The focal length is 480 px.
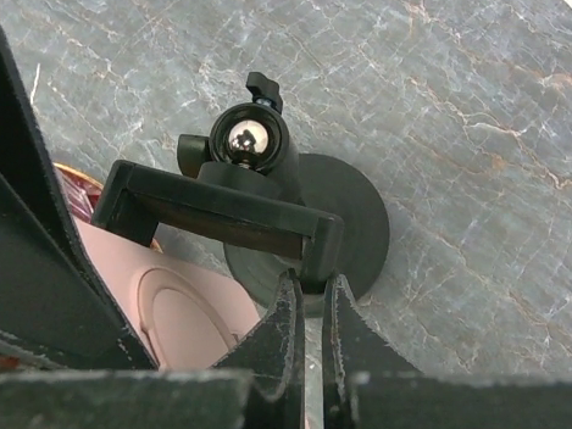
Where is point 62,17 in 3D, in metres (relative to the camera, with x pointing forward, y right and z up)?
(0.406, -0.182, 0.161)

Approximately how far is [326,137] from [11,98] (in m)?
0.273

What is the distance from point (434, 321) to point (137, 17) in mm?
331

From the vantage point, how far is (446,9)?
37.3cm

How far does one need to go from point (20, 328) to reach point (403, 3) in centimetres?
38.1

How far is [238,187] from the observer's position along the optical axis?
159 millimetres

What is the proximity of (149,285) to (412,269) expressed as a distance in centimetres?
22.2

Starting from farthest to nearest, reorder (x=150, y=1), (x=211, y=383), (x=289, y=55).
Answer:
(x=150, y=1)
(x=289, y=55)
(x=211, y=383)

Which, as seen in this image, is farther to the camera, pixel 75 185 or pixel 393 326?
pixel 75 185

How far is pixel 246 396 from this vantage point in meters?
0.038

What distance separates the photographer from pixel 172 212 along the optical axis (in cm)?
15.8

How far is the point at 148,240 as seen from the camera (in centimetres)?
16.4

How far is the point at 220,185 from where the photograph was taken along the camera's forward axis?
15.2cm

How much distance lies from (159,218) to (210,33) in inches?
10.45

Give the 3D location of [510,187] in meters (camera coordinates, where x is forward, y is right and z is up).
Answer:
(0.327, 0.160, 0.020)

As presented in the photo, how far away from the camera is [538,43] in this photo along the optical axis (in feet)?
1.170

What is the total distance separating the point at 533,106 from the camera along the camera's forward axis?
34.3cm

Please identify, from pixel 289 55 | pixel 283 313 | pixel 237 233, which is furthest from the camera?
pixel 289 55

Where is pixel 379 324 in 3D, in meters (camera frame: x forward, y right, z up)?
(0.311, 0.062, -0.073)

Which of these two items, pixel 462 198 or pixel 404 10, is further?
pixel 404 10

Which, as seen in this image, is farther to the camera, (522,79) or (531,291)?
(522,79)

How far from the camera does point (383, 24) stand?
375 mm
